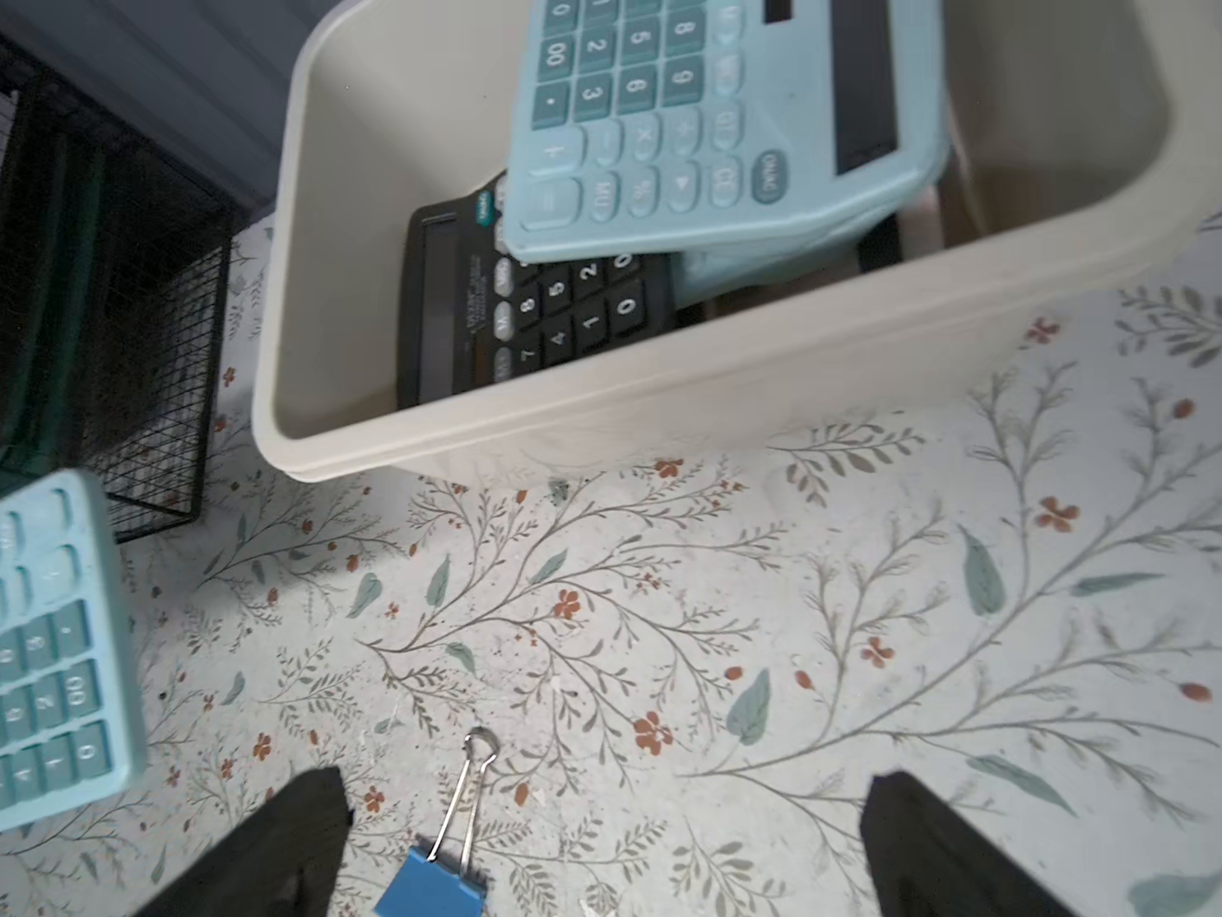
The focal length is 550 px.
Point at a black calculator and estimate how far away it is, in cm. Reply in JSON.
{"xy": [499, 317], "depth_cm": 25.3}
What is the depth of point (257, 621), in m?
0.408
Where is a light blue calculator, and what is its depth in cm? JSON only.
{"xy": [729, 132], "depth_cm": 19.3}
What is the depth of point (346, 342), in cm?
25.0
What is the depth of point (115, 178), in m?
0.474
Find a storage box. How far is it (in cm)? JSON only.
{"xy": [1097, 90], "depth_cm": 13.7}
